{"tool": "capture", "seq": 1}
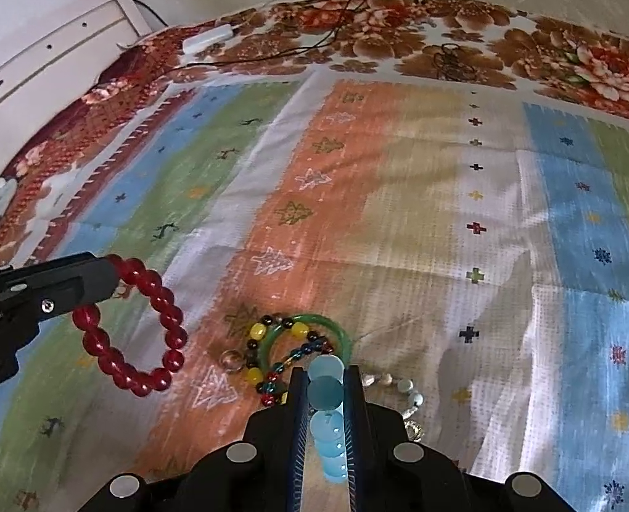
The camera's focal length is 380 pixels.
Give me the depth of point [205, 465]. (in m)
~0.069m
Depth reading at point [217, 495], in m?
~0.061m
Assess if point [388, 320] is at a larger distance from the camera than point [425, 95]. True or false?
False
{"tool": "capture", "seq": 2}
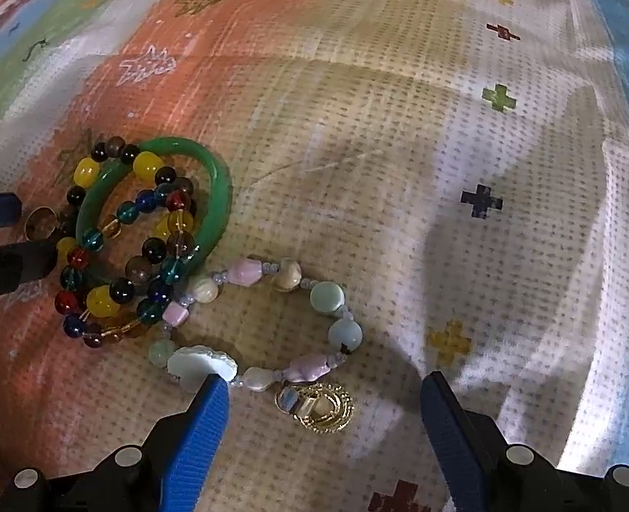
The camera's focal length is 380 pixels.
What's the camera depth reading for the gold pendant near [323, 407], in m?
~0.112m
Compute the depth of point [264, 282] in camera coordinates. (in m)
~0.131m
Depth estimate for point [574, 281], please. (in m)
~0.115m
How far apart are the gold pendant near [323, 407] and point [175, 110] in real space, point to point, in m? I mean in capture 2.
~0.151m
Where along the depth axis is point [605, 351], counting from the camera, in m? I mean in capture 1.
~0.239m
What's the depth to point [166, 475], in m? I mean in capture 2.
~0.066m
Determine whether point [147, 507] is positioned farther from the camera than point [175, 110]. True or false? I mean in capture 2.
False
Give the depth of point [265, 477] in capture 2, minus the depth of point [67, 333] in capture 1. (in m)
-0.236m
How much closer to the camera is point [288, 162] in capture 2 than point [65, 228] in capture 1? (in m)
0.326m
